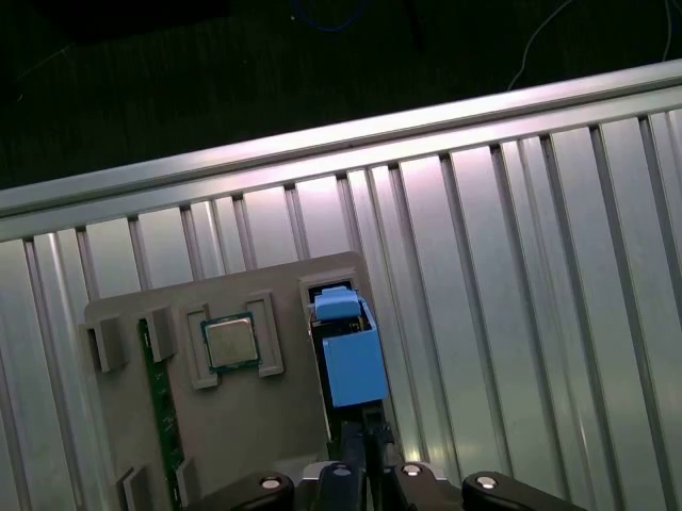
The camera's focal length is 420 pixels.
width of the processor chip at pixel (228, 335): 3.5 cm
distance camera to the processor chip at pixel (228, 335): 29.1 cm
